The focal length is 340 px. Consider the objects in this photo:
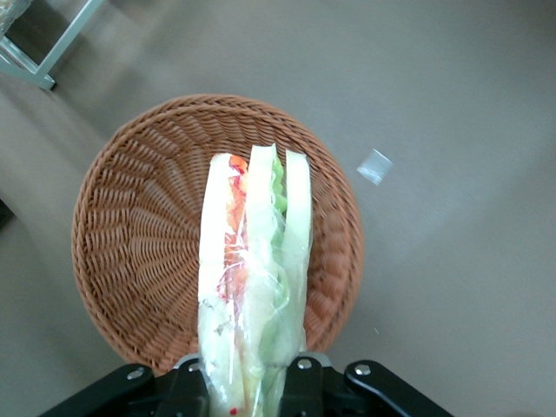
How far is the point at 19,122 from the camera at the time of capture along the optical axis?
40.9 centimetres

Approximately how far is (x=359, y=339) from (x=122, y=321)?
25.4cm

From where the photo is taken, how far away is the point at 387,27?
35.5 centimetres

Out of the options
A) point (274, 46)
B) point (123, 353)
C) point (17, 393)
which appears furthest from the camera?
point (17, 393)

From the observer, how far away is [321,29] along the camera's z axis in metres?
0.36

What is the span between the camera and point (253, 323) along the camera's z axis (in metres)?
0.12

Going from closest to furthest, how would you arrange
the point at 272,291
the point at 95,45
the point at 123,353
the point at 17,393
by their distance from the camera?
the point at 272,291
the point at 123,353
the point at 95,45
the point at 17,393

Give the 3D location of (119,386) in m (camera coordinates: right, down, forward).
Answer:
(-0.049, 0.052, 0.101)

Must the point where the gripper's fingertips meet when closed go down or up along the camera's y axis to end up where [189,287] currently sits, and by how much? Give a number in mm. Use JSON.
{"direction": "down", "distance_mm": 30}

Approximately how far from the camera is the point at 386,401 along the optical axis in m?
0.09

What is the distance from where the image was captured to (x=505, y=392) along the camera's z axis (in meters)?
0.35

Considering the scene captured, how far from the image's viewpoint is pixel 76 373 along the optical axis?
0.41 metres

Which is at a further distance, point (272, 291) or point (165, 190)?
point (165, 190)

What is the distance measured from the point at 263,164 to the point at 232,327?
0.07m

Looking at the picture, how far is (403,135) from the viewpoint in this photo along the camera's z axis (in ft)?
1.17

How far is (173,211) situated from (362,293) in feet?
0.74

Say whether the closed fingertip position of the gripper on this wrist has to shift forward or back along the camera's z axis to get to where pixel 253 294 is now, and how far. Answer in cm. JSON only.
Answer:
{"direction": "back", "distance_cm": 4.3}

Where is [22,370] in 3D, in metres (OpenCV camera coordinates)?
(-0.321, 0.195, 0.418)

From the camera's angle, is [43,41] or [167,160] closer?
[167,160]

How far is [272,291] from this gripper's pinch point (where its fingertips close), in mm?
49

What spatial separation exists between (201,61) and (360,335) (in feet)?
1.16

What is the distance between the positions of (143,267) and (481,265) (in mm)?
367

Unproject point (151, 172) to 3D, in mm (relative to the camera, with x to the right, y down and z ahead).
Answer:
(-144, -46, 375)

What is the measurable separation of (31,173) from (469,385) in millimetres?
558

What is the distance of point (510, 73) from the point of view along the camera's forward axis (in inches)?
13.48

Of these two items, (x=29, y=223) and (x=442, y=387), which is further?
(x=29, y=223)

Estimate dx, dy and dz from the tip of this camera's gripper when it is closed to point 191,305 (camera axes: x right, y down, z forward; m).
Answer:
(-0.086, 0.049, 0.207)
